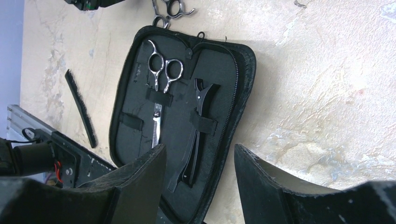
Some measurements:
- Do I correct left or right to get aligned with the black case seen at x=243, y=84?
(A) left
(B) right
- (B)
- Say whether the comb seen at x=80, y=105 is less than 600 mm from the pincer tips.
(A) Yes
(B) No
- (A)
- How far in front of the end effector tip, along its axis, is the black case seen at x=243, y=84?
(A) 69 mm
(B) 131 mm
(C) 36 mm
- (A)
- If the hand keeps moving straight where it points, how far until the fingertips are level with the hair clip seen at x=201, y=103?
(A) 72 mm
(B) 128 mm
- (A)
